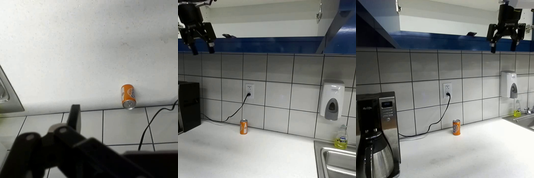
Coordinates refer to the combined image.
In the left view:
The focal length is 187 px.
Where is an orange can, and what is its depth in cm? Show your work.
Location: (128, 94)
Opposite edges: (127, 84), (129, 109)
Apparent size = sqrt((129 - 127)^2 + (109 - 84)^2) = 25 px
True size: about 10.6 cm
Distance = focal length * true size / apparent size = 187 * 10.6 / 25 = 79.3 cm
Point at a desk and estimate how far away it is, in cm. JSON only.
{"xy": [58, 63], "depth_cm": 75.5}
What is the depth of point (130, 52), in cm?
69.9
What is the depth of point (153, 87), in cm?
78.8
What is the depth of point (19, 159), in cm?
9.1
